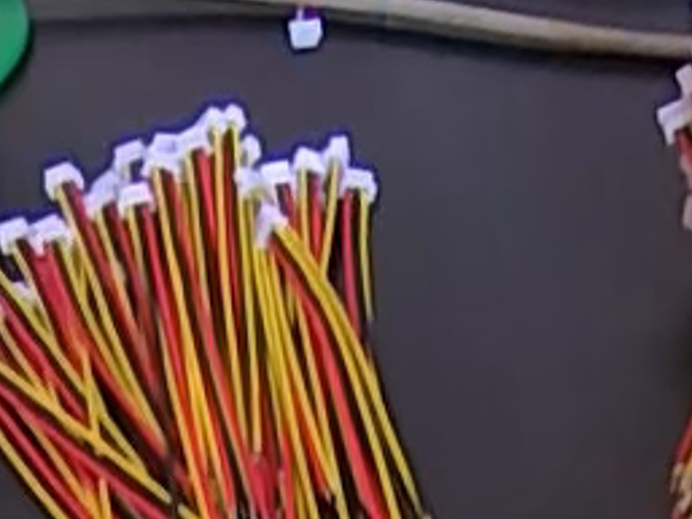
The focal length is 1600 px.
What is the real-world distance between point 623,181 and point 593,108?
0.024 m

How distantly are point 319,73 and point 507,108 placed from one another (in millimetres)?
34

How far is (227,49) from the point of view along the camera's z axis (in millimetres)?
296

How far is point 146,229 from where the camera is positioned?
9.19 inches

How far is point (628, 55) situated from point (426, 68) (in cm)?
3.8

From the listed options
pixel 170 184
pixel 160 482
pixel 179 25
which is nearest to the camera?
pixel 160 482

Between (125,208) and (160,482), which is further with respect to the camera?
(125,208)

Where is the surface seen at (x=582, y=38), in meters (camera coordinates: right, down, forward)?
(0.039, -0.036, 0.263)

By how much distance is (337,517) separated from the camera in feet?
0.619

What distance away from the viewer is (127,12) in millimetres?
299

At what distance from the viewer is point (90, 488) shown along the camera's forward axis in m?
0.198

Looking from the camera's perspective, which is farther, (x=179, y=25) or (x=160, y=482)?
(x=179, y=25)

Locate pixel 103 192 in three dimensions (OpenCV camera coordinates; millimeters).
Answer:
(-36, -10, 244)

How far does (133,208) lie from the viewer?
0.237 meters

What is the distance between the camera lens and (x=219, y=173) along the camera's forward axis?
23.9 centimetres

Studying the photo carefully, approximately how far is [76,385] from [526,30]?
0.102 metres

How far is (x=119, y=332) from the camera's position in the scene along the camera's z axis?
0.219 meters

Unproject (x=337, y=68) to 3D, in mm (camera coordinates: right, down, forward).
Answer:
(-1, -34, 289)

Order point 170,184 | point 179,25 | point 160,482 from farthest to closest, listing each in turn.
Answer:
point 179,25, point 170,184, point 160,482

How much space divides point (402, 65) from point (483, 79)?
1.5 cm

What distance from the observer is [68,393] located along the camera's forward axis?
0.212m

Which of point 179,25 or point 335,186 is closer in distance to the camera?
point 335,186

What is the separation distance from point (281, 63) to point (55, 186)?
59 millimetres
